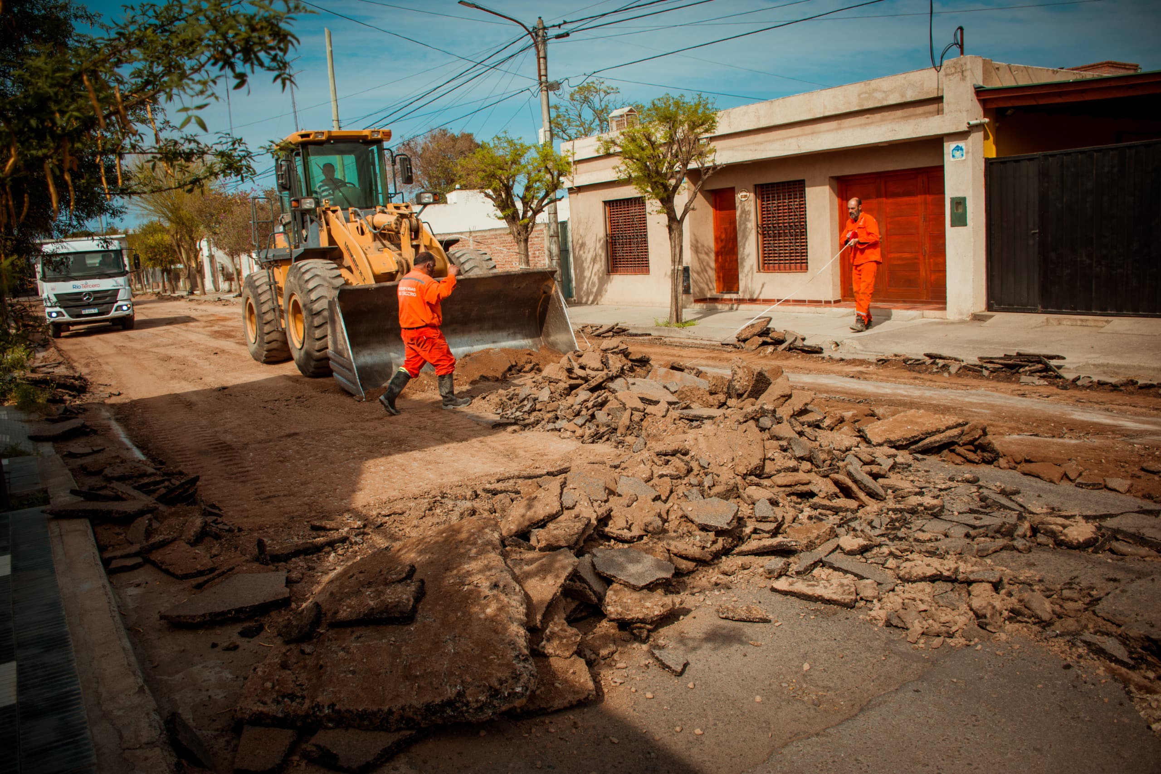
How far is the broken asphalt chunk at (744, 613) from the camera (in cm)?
403.1
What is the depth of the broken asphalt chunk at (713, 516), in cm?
484.8
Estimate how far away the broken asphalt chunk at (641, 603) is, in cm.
394.9
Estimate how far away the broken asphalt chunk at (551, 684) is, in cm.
337.3
